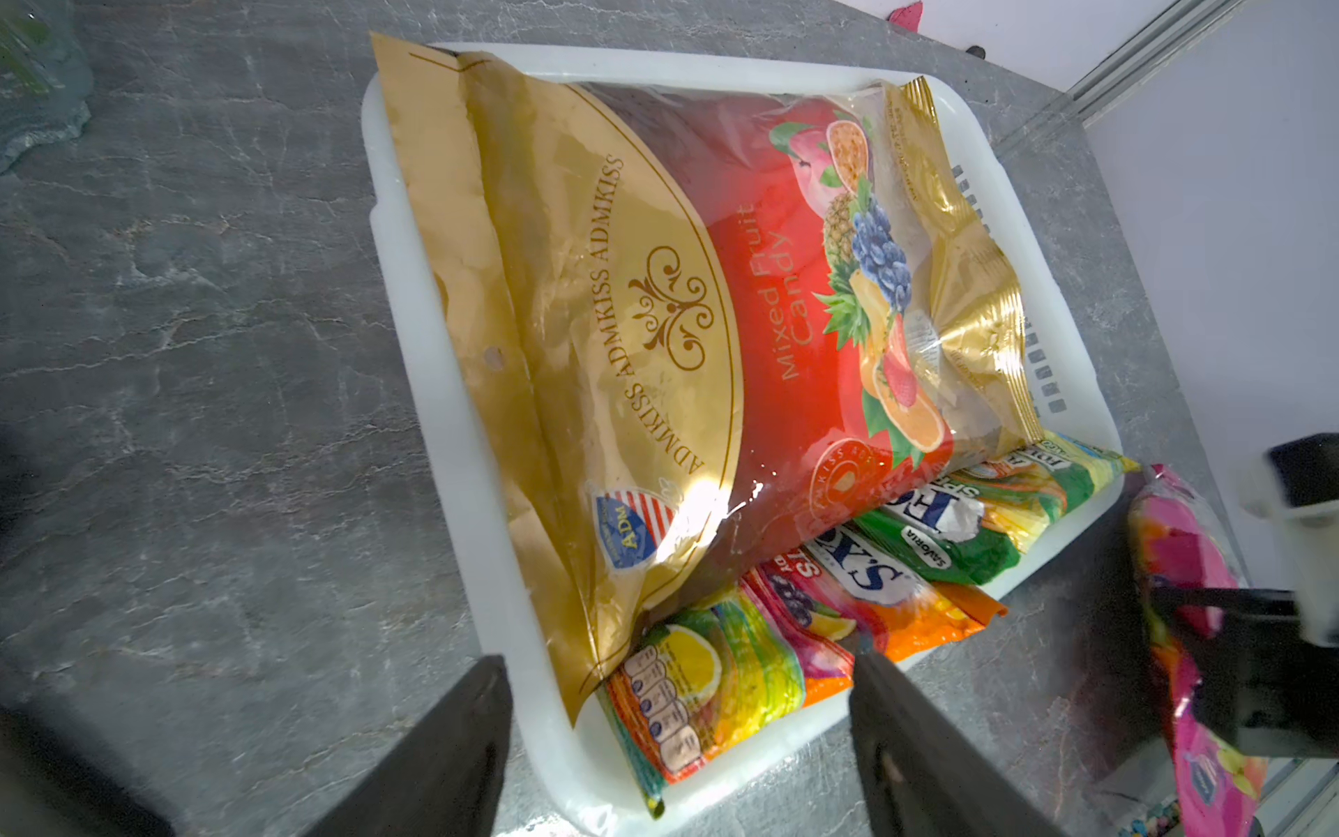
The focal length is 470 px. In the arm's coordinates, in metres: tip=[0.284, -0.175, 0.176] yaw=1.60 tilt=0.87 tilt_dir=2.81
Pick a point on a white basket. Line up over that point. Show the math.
White basket: pixel (583, 771)
Where the gripper would land: (593, 640)
Error right in the image ≈ -0.004 m
Error up in the image ≈ -0.032 m
Image right, in the arm's axes = (cos(yaw), sin(yaw)) = (cos(1.60), sin(1.60)) = (-0.029, 1.000)
Image up, in the arm's axes = (-sin(yaw), cos(yaw)) = (-1.000, -0.029)
Move = error right · image right + error up · image up = -0.004 · (-0.029, 1.000) + (-0.032) · (-1.000, -0.029) = (0.032, -0.003) m
Goal = tip + move = (0.284, -0.175) + (0.032, -0.003) = (0.316, -0.178) m
Distance to move = √(0.032² + (-0.003)²) = 0.032 m
Lined up to begin with (within 0.02 m)? 0.032 ≥ 0.02, so no
